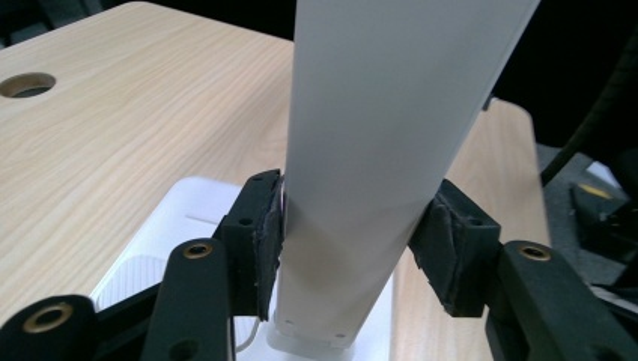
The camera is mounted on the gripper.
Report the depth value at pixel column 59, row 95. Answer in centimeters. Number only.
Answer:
32.8
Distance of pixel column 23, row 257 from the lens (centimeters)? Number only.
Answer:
21.0
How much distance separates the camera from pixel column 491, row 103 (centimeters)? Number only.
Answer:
40.4
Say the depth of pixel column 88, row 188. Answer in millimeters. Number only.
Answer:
253
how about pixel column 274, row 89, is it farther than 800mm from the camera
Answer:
no
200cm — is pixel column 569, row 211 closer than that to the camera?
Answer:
yes
